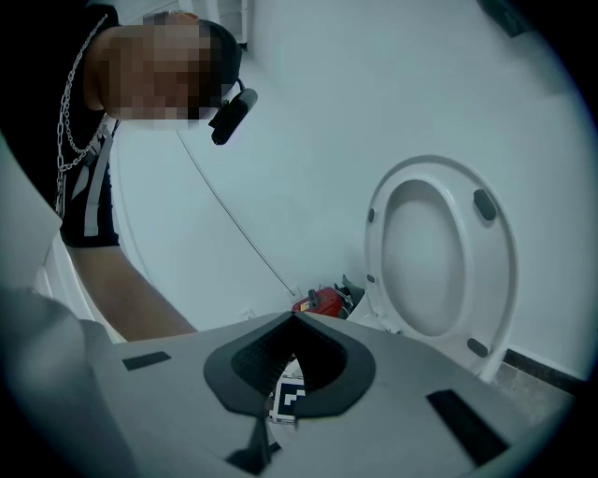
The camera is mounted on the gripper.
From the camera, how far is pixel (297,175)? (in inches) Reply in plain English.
In camera coordinates, pixel (297,175) has a depth of 32.4 in.
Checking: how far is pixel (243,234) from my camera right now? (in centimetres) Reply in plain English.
Pixel (243,234) has a depth from the camera of 79.5 cm.
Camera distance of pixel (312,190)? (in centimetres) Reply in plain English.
Pixel (312,190) lies at roughly 84.2 cm from the camera.
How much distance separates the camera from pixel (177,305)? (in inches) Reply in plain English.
The range from the camera to pixel (177,305) is 29.2 in.
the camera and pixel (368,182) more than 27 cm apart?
Yep
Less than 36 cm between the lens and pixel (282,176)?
Nope
